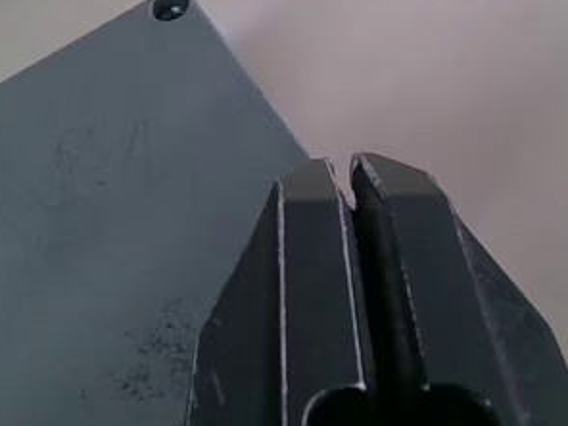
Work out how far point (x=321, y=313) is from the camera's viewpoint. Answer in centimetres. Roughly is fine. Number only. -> 7
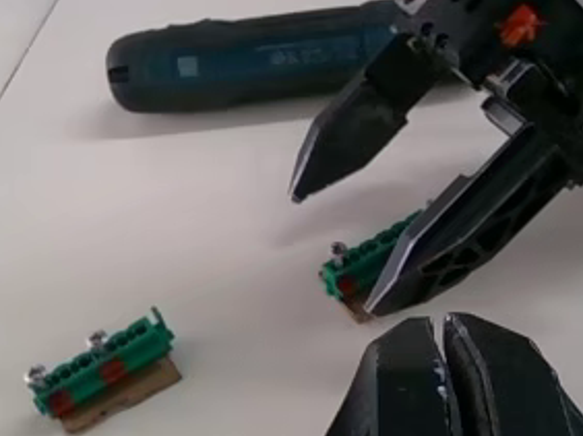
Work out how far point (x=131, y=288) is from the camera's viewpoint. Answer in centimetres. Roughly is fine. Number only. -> 32
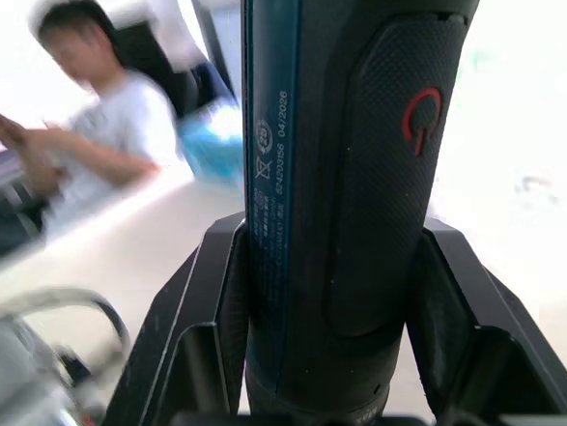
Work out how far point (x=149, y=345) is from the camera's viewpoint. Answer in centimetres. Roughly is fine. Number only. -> 6
